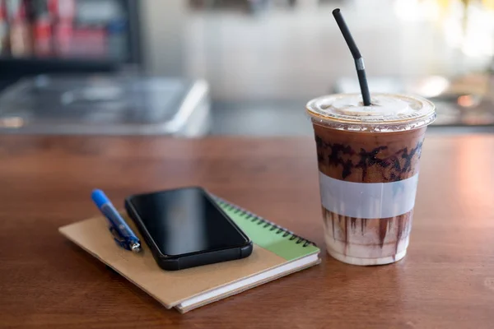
<question>Estimate depth: the smartphone @ 186,228. [meters] Leave out the unit.</question>
<answer>0.746</answer>
<question>What distance is the plastic cup @ 369,173 from the camera at? [meters] Leave out the unit.</question>
<answer>0.706</answer>
<question>delta depth the spot at 194,177 vs the spiral notebook @ 207,277? [meters] Leave out the unit.</question>
<answer>0.254</answer>
